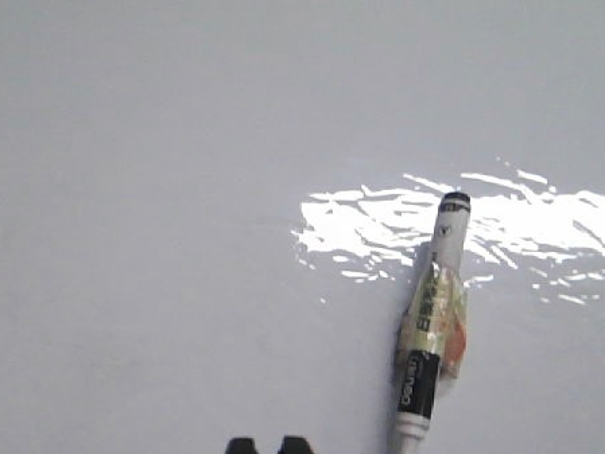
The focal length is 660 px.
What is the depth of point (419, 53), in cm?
37.9
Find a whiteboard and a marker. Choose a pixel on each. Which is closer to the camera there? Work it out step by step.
Whiteboard: at (134, 222), depth ≈ 33.2 cm
Marker: at (430, 319), depth ≈ 29.2 cm
Comparison: 29.2 < 33.2
Answer: marker
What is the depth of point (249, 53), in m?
0.374
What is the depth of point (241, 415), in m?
0.298
